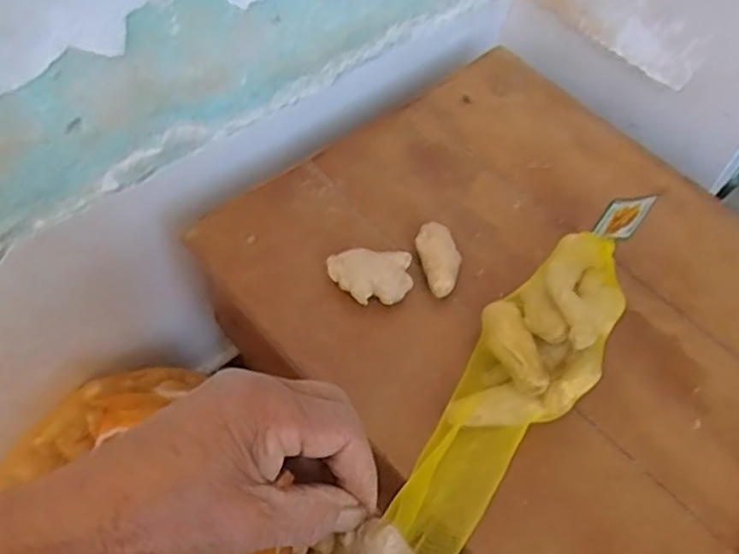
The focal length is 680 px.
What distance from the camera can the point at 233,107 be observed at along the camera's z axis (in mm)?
509

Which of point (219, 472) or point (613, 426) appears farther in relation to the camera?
point (613, 426)

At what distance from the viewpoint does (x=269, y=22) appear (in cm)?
47.7

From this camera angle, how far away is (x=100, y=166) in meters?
0.463

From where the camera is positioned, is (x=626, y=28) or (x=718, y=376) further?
(x=626, y=28)

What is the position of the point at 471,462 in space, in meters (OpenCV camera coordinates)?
(0.058, 0.105, 0.386)

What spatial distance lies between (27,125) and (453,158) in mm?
310

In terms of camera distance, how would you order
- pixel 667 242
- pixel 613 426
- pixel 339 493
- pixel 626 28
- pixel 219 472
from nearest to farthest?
pixel 219 472 → pixel 339 493 → pixel 613 426 → pixel 667 242 → pixel 626 28

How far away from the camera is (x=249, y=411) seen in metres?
0.249

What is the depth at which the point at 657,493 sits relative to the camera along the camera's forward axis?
40.6cm

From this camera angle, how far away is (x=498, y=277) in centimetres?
48.9

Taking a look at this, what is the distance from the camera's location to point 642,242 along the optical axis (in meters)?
0.508

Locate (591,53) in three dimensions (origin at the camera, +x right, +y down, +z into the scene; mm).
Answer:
(210, -212, 648)

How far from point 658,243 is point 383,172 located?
21.4cm

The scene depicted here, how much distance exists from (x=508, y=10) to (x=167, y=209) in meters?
0.386

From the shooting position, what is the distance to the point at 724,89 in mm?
563

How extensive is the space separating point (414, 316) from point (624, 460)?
0.158 meters

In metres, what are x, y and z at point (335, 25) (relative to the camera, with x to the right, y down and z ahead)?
(-0.026, -0.193, 0.525)

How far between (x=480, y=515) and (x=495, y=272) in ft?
0.583

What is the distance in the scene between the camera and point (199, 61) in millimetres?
461

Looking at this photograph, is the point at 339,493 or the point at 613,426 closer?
the point at 339,493

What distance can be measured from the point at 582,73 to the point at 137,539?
1.943ft

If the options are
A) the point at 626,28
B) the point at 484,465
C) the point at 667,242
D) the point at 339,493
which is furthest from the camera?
the point at 626,28
